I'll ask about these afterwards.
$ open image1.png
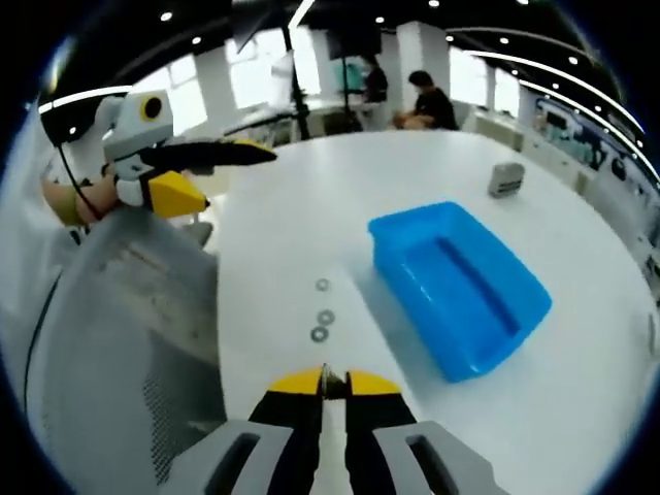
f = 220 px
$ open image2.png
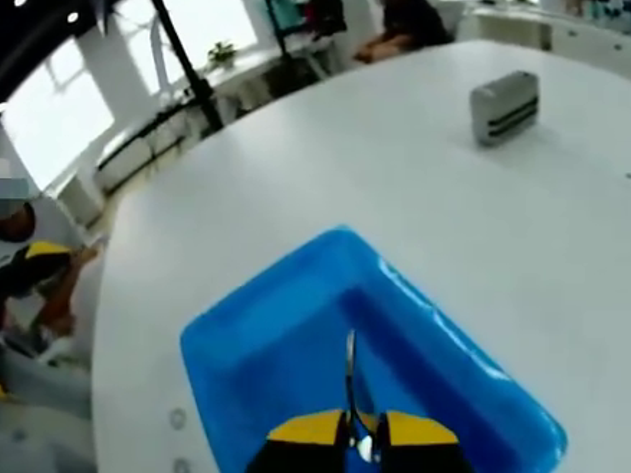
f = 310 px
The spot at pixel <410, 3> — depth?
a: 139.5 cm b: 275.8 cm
a
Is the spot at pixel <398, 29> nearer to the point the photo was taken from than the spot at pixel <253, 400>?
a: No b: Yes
a
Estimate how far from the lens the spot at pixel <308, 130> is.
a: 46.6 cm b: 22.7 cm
a
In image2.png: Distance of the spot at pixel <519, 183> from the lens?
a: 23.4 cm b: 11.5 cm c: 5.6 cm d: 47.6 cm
a
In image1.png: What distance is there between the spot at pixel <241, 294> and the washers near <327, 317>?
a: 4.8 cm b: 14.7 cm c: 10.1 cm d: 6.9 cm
c
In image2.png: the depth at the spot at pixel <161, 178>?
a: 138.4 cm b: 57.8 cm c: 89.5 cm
b
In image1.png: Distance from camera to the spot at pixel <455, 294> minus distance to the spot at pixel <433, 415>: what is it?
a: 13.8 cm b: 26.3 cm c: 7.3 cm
c
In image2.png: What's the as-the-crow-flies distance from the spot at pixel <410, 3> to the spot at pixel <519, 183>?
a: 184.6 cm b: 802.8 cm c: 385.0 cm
a
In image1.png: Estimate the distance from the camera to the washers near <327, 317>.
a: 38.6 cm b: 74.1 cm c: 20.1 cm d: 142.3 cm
c
